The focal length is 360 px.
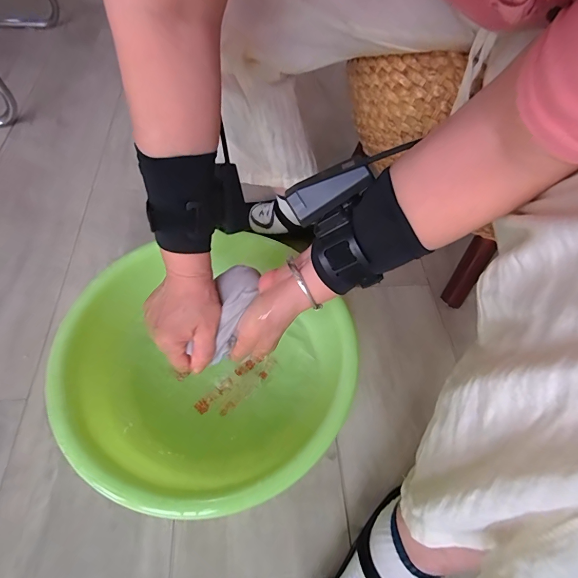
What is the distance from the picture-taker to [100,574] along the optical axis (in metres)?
0.385

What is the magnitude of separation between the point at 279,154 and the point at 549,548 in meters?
0.457

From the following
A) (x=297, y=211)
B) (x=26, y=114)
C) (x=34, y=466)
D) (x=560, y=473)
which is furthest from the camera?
(x=26, y=114)

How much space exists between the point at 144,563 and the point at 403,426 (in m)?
0.340

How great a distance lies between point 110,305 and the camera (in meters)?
0.460

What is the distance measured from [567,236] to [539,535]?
6.20 inches

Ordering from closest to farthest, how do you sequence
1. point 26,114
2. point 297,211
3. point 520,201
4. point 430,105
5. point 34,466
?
point 520,201 → point 297,211 → point 430,105 → point 34,466 → point 26,114

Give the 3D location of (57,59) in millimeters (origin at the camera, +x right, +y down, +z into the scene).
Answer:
(-573, -567, 893)

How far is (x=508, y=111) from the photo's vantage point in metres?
0.212

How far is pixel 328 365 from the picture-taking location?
0.492 meters

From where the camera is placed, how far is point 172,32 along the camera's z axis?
239mm

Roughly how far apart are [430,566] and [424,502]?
0.089m

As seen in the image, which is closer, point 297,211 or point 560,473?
point 560,473

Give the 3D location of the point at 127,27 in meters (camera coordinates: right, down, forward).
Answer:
(-0.104, -0.168, 0.232)

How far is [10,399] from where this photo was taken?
0.473 metres

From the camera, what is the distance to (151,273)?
0.493 m

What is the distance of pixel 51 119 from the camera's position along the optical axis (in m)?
0.792

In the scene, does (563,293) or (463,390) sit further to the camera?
(463,390)

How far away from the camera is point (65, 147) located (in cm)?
75.3

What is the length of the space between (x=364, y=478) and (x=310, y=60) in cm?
49.4

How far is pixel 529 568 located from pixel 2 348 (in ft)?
2.039

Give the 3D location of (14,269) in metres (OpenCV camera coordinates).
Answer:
(-0.439, -0.032, 0.577)

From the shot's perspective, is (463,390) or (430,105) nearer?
(463,390)
